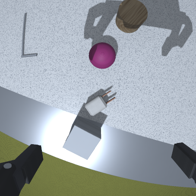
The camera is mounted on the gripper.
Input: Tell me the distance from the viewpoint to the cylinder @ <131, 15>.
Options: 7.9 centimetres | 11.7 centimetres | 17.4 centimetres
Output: 17.4 centimetres
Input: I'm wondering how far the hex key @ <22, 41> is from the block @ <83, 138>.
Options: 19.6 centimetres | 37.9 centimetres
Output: 19.6 centimetres
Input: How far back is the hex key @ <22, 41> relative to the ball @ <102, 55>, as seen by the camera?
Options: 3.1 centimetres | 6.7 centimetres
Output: 3.1 centimetres
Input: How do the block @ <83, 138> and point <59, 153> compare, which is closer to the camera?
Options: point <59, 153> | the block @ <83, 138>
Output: the block @ <83, 138>
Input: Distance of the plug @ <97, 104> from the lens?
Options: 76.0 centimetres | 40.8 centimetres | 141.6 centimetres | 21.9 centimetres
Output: 21.9 centimetres
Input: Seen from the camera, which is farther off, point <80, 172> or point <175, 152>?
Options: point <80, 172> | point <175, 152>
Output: point <80, 172>
